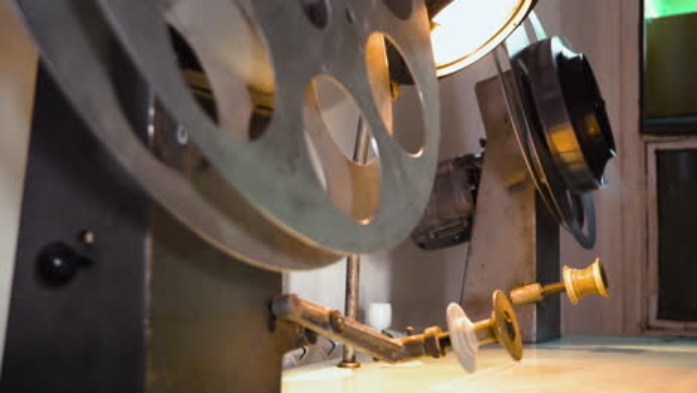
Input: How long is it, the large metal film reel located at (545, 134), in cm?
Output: 30.8
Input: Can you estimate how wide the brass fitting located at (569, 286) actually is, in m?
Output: 0.042
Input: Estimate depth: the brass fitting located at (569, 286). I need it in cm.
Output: 112.8
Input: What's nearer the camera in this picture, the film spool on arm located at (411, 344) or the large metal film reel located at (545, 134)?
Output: film spool on arm
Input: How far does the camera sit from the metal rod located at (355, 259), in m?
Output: 1.093
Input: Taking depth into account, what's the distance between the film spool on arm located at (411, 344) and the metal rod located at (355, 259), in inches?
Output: 9.2
